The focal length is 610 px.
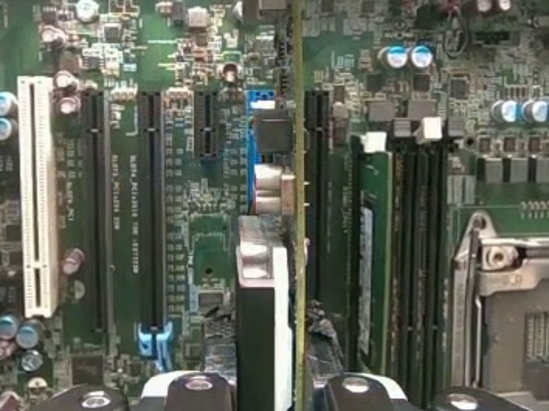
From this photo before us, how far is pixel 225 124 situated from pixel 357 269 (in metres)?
0.074

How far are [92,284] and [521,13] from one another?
0.195 m

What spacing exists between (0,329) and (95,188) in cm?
6.2

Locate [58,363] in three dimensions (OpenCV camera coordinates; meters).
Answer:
(-0.083, 0.061, 0.236)

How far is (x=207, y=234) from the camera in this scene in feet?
0.772

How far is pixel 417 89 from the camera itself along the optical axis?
0.773 feet

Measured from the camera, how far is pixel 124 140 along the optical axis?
0.225 metres

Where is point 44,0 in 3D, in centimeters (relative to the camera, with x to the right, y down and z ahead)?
(-8.4, -7.4, 21.2)

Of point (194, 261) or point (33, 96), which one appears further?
point (194, 261)

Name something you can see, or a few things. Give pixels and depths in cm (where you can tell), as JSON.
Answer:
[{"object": "motherboard", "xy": [191, 158], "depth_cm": 23.0}, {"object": "empty CPU socket", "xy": [540, 328], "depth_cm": 25.9}, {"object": "gpu", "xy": [276, 233]}]

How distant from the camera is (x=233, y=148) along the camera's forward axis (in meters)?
0.231

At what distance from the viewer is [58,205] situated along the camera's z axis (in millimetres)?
224

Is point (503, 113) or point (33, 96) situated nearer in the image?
point (33, 96)

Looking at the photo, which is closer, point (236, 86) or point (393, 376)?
point (236, 86)

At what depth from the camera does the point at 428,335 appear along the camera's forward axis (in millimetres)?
250

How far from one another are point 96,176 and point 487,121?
5.99 inches

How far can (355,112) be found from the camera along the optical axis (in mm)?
235

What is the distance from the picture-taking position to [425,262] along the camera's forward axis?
24.8cm
